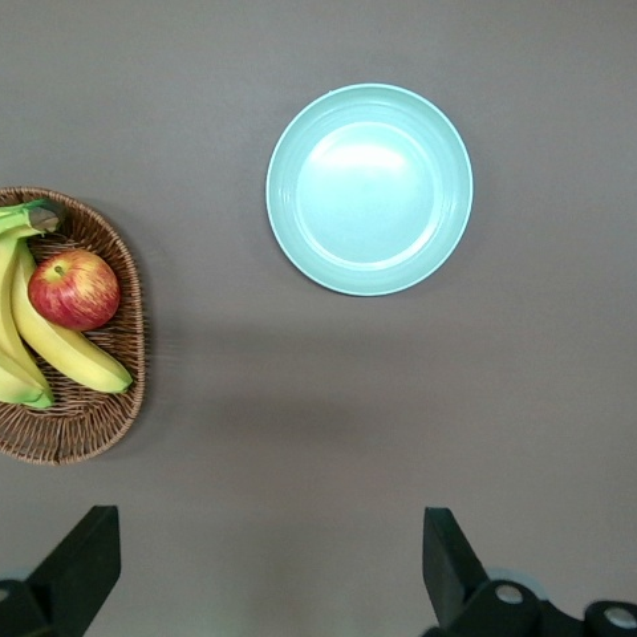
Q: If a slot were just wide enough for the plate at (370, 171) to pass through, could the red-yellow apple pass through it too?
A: yes
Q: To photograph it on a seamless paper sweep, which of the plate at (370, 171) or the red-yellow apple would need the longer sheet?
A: the plate
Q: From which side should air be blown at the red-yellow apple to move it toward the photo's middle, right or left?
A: left
